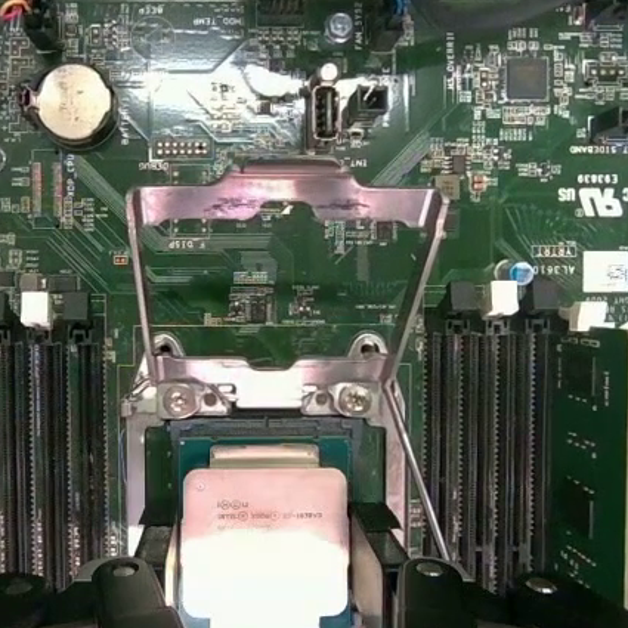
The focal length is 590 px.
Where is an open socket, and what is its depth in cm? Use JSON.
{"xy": [274, 380], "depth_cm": 15.8}
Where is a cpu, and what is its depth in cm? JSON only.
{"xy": [263, 550], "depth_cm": 14.8}
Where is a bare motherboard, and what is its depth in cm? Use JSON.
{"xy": [248, 86], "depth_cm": 16.0}
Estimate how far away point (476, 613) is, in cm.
9.7
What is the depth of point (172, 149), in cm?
16.1
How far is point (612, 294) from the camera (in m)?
0.163
